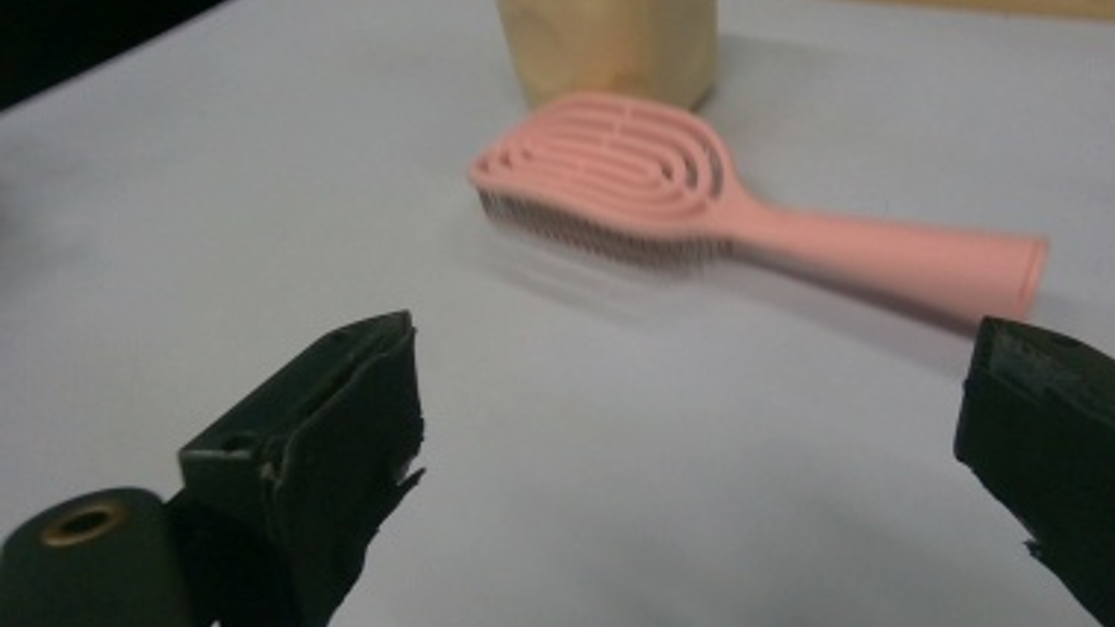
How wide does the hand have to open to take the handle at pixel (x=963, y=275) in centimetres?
~2.5 centimeters
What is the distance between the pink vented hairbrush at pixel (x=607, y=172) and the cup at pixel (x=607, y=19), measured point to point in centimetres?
~6.5 centimeters
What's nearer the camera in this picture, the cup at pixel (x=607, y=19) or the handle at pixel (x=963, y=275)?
The handle
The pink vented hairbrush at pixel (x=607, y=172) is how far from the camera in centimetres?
~25.3 centimeters
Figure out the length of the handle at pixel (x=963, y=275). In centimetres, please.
~9.2 centimeters
